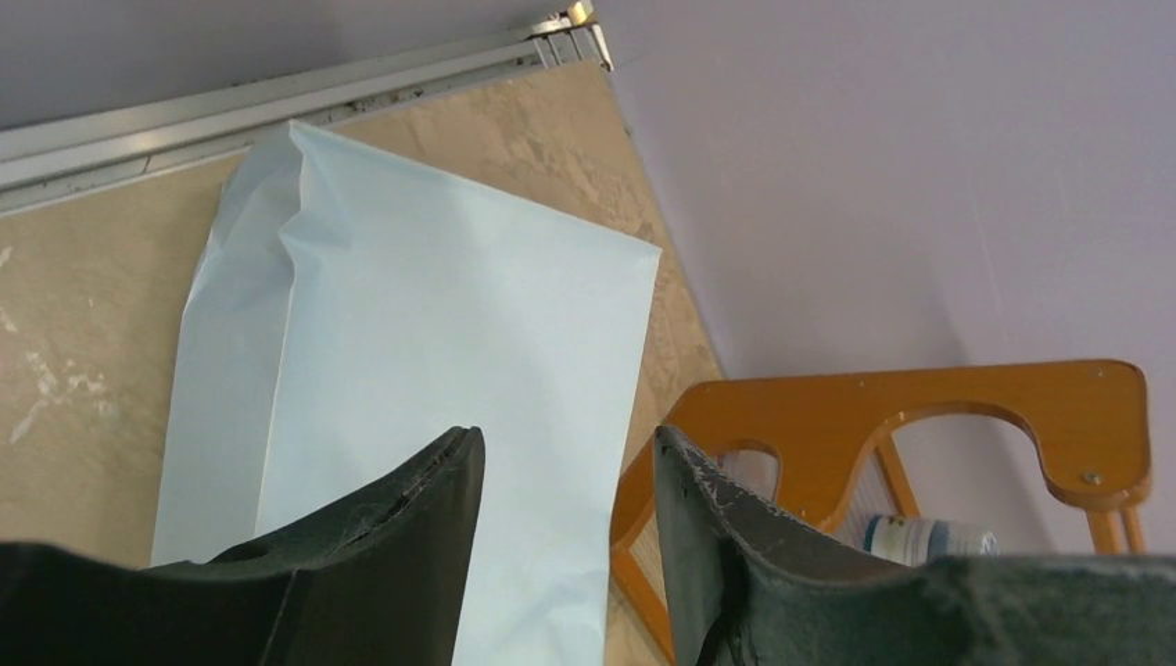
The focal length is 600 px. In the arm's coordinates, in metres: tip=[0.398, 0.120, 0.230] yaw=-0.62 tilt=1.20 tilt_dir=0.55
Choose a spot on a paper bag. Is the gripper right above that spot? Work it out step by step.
Paper bag: pixel (413, 305)
Going straight down, the gripper lands at: (358, 440)
Gap right in the image ≈ 0.016 m
Gap up in the image ≈ 0.055 m
Image right, in the arm's axes = (cos(yaw), sin(yaw)) = (cos(-0.62), sin(-0.62)) = (0.814, -0.581)
Image up, in the arm's axes = (-sin(yaw), cos(yaw)) = (0.581, 0.814)
Move = gap right × image right + gap up × image up = 0.016 × (0.814, -0.581) + 0.055 × (0.581, 0.814) = (0.045, 0.035) m
Target = tip + move = (0.398, 0.120) + (0.045, 0.035) = (0.443, 0.155) m
Length of the move = √(0.045² + 0.035²) = 0.057 m
Lined up (within 0.02 m)? 0.057 ≥ 0.02, so no
